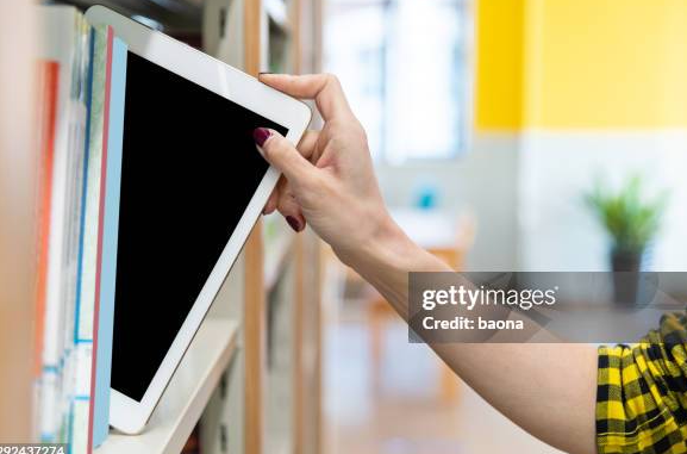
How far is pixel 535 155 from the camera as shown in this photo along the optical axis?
13.6 feet

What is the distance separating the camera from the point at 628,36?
1.36 metres

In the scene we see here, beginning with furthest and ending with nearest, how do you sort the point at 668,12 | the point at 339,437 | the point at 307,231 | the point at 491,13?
1. the point at 491,13
2. the point at 339,437
3. the point at 307,231
4. the point at 668,12

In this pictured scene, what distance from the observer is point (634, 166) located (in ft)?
12.1

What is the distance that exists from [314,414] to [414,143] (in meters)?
3.55

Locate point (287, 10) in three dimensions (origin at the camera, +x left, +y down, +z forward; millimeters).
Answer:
(77, -297, 1080)

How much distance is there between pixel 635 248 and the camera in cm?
101

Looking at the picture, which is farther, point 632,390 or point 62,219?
point 632,390

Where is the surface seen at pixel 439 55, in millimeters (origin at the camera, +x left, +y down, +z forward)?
(-610, -1084, 4978)

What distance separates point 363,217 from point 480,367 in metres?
0.15

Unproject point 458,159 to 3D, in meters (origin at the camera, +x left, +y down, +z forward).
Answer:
(-0.71, -0.42, 4.83)

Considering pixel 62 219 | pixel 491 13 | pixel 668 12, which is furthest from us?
pixel 491 13

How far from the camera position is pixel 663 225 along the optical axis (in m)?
1.02

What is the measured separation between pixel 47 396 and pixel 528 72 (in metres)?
4.13

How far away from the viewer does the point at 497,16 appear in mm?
4470

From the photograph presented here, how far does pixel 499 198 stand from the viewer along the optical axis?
187 inches

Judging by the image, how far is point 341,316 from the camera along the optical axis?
13.9ft

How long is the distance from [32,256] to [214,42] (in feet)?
1.58

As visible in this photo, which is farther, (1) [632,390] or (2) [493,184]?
(2) [493,184]

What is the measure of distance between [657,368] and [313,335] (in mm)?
842

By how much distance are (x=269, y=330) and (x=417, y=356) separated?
2474 millimetres

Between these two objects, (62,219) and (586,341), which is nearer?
(62,219)

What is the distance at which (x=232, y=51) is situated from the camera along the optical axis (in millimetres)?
709
